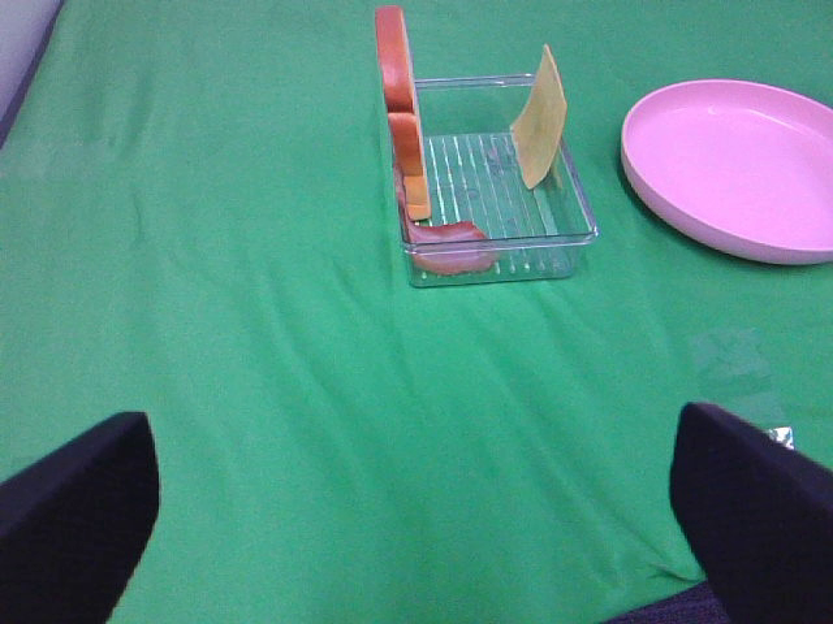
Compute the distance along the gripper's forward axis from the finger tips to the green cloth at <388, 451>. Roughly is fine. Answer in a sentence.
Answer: That'd be 9 in.
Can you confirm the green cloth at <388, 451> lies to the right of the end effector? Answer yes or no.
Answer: no
